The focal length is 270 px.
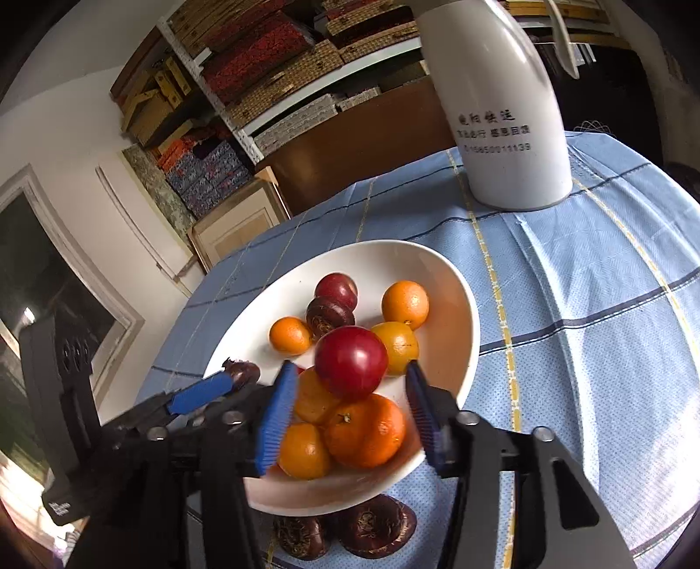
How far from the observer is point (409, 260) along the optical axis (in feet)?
0.77

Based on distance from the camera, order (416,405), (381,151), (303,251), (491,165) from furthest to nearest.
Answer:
(381,151), (303,251), (491,165), (416,405)

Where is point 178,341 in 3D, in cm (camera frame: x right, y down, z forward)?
(-34.3, 8.5, 44.7)

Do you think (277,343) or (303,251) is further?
(303,251)

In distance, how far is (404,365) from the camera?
163 mm

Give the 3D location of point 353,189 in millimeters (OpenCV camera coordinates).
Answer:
(2, -218, 512)

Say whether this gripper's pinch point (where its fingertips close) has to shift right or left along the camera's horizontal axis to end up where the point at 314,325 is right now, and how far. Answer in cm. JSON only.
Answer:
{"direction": "left", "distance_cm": 3.2}

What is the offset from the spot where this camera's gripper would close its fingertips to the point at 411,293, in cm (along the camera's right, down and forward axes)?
(4.0, -4.0, 5.8)

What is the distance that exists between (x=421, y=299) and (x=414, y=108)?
0.97m

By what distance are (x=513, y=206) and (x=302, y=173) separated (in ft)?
3.28

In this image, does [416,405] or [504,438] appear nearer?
[504,438]

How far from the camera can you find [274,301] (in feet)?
0.99

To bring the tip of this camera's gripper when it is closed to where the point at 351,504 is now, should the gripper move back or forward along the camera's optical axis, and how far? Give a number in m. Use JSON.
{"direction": "back", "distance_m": 0.027}

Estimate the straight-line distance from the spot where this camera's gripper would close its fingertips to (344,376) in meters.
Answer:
0.008

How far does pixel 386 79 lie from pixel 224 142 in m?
0.82

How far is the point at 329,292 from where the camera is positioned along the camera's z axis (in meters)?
0.23

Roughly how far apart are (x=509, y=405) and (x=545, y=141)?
0.24 m

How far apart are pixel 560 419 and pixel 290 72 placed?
3.929 feet

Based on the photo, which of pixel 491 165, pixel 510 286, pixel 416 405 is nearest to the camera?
pixel 416 405

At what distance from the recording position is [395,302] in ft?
0.61

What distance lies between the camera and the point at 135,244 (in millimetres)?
1049

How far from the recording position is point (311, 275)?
11.89 inches

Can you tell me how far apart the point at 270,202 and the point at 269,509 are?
3.861 ft

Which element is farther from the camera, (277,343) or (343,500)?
(277,343)

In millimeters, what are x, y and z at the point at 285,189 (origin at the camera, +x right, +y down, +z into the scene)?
(-302, -488, 1115)

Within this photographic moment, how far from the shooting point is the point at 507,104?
168mm

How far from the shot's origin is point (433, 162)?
1.403 feet
